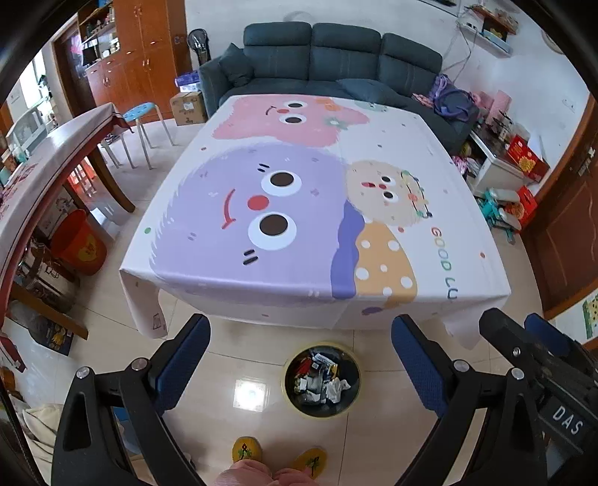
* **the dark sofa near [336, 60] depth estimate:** 1.361m
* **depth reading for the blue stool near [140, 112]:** 1.096m
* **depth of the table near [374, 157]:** 0.425m
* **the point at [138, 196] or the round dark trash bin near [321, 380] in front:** the round dark trash bin near [321, 380]
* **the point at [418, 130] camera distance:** 0.532m
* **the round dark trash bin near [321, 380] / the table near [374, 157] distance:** 0.648m
